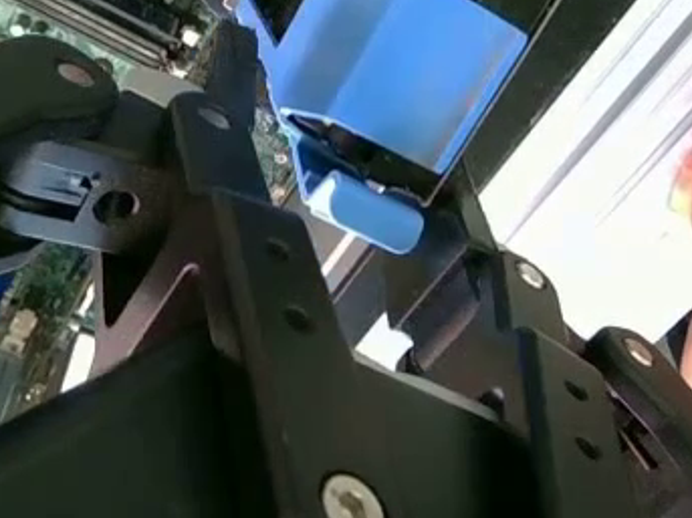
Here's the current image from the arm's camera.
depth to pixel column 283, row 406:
6.9 centimeters
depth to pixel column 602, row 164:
46.7 centimeters
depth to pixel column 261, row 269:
8.2 centimeters
